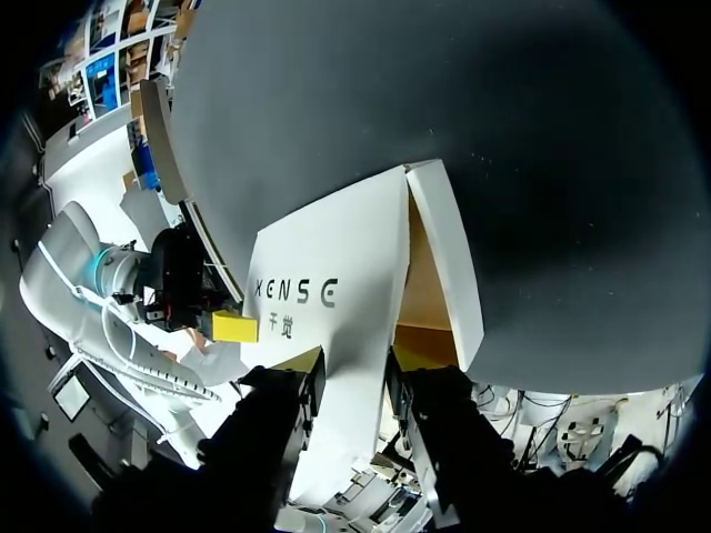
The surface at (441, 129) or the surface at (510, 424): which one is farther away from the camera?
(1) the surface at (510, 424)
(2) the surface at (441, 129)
1
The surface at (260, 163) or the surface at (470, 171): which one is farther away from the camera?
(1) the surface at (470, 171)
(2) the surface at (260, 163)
2
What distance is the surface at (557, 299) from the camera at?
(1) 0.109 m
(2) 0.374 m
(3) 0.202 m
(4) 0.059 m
1
